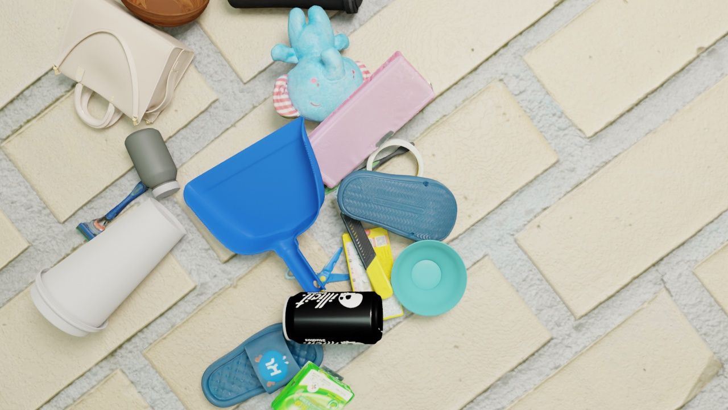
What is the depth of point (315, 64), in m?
0.761
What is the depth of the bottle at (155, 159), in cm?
86.1
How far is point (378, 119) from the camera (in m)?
0.796
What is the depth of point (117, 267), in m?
0.771
